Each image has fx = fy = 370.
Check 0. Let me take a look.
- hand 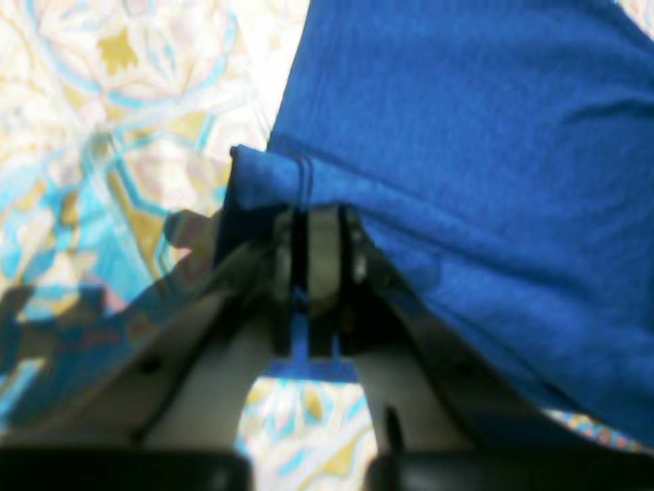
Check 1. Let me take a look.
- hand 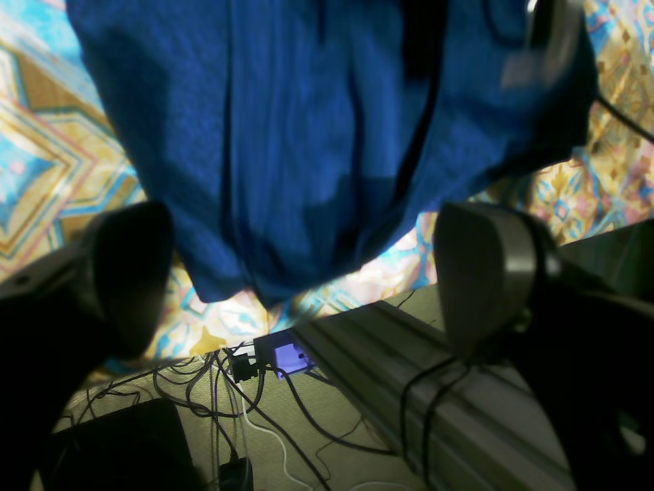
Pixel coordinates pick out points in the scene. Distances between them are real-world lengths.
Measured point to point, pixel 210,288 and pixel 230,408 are 97.4 centimetres apart.
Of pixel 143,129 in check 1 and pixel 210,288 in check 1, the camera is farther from pixel 210,288 in check 1.
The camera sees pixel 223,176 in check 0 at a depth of 17.5 centimetres.
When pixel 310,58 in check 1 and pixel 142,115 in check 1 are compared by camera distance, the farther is pixel 310,58 in check 1.
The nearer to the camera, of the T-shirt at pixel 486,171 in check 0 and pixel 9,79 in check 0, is pixel 9,79 in check 0.
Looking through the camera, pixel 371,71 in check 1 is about 16.6 centimetres away.
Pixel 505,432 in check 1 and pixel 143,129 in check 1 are 20.2 centimetres apart.
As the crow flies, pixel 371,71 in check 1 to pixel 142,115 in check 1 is 9.8 centimetres.
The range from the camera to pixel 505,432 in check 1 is 17.4 centimetres.
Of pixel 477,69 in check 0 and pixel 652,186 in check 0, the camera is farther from pixel 652,186 in check 0.
